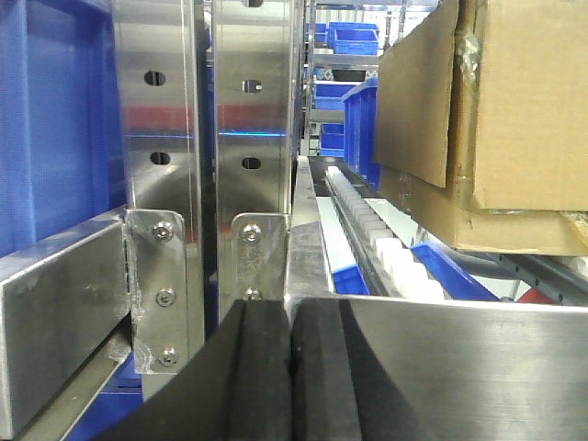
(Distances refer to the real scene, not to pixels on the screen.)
The Euclidean distance from the spot at pixel (42, 245) to the spot at pixel (562, 59) measures 14.1 inches.
In this photo, of the spot at pixel (42, 245) and the spot at pixel (515, 221), the one closer to the camera is the spot at pixel (42, 245).
In terms of distance to the camera, between the spot at pixel (421, 83) and the spot at pixel (100, 392) the larger belongs to the spot at pixel (421, 83).
Relative to the camera, the spot at pixel (379, 148) sits at a depth of 25.3 inches.
The z-distance from the camera to the spot at pixel (562, 59) is 12.6 inches.
The spot at pixel (544, 223) is at a depth of 13.6 inches.
